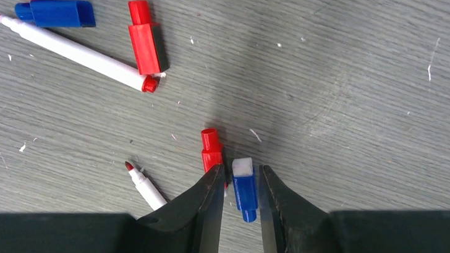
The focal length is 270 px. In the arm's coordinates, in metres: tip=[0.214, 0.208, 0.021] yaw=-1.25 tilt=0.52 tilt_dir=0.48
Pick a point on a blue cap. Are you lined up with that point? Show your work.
Blue cap: pixel (52, 13)
Where the gripper would land: (240, 168)
Gap right in the picture ≈ -0.087 m
Gap up in the picture ≈ 0.081 m
Picture right, in the arm's axes = (cos(yaw), sin(yaw)) = (cos(-1.25), sin(-1.25)) = (0.315, -0.949)
Picture up, in the arm's axes = (-sin(yaw), cos(yaw)) = (0.949, 0.315)
Move = gap right × picture right + gap up × picture up = -0.087 × (0.315, -0.949) + 0.081 × (0.949, 0.315) = (0.049, 0.108) m
Goal = tip + move = (0.214, 0.208) + (0.049, 0.108) = (0.263, 0.316) m
Length of the move = √(0.049² + 0.108²) = 0.119 m
Lined up (within 0.02 m)? 0.119 ≥ 0.02, so no
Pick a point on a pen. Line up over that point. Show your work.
Pen: pixel (118, 70)
Where the gripper would land: (240, 168)
Gap right in the picture ≈ -0.063 m
Gap up in the picture ≈ 0.054 m
Picture right, in the arm's axes = (cos(yaw), sin(yaw)) = (cos(-1.25), sin(-1.25)) = (0.315, -0.949)
Picture up, in the arm's axes = (-sin(yaw), cos(yaw)) = (0.949, 0.315)
Move = gap right × picture right + gap up × picture up = -0.063 × (0.315, -0.949) + 0.054 × (0.949, 0.315) = (0.031, 0.077) m
Goal = tip + move = (0.214, 0.208) + (0.031, 0.077) = (0.245, 0.285) m
Length of the move = √(0.031² + 0.077²) = 0.083 m
Lined up before moving (within 0.02 m)? 0.083 ≥ 0.02, so no
